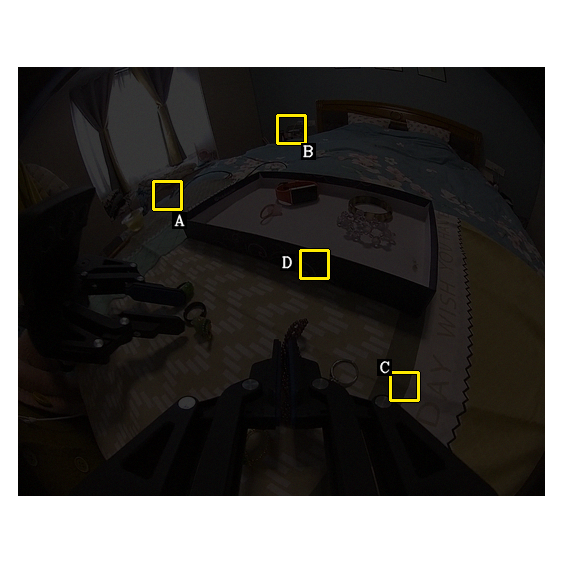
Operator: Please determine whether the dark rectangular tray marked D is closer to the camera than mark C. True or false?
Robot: False.
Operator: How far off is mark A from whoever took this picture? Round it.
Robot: ~67 inches.
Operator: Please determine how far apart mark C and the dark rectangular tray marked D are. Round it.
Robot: ~5 inches.
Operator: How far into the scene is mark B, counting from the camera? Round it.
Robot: ~76 inches.
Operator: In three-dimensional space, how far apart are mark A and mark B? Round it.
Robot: ~68 inches.
